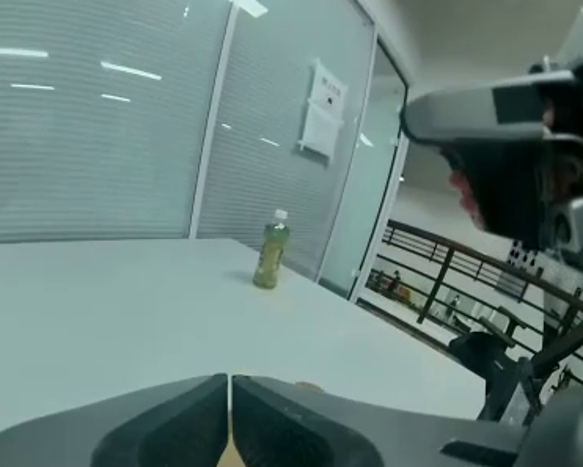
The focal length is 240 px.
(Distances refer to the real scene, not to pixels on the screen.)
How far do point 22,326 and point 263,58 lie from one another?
1190mm

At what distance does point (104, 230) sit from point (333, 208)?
1384 millimetres

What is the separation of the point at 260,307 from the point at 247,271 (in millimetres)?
202

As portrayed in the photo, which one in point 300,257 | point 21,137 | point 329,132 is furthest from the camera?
point 300,257

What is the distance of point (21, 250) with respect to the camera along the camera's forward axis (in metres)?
0.366

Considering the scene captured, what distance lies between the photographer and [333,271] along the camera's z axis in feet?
7.140

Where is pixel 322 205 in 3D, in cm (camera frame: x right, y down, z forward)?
(20.1, -18.0, 156.2)

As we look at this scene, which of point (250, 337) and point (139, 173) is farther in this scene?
point (139, 173)

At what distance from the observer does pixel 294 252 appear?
1486mm

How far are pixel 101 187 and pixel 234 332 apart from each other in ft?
2.018

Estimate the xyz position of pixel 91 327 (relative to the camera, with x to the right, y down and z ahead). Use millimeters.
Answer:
(-315, 150, 273)

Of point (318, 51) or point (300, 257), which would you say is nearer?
point (318, 51)

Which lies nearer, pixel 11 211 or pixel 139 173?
pixel 11 211

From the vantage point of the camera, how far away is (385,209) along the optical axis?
240.7 cm

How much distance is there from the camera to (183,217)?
84.6 cm

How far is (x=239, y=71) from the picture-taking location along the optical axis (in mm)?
857

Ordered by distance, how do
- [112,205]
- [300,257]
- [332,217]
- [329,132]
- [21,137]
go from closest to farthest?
[21,137], [112,205], [329,132], [300,257], [332,217]

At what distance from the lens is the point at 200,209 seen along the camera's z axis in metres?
0.896

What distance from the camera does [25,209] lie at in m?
0.408

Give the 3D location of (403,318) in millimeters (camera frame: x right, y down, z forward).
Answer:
(1284, 906, 2577)

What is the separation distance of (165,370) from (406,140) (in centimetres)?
272.1

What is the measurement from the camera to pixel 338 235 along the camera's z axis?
1890mm

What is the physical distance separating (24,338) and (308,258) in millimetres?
1533
